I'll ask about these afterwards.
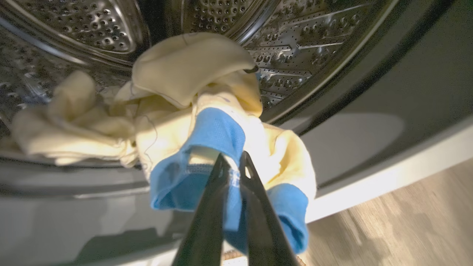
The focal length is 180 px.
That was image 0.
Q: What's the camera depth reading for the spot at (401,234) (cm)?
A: about 55.0 cm
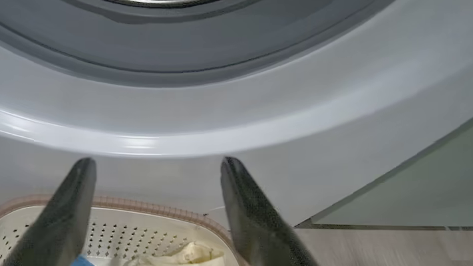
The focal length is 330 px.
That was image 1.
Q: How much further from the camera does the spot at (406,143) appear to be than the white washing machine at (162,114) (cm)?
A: about 7.2 cm
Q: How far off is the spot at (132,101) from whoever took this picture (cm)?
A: about 25.1 cm
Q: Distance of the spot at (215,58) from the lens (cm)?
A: about 23.5 cm
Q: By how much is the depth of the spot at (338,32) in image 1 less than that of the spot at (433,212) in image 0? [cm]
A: 36.7 cm
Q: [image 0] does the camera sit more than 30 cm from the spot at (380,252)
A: yes
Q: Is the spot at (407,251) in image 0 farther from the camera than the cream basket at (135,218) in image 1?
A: yes
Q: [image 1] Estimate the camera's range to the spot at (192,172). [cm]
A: about 32.6 cm
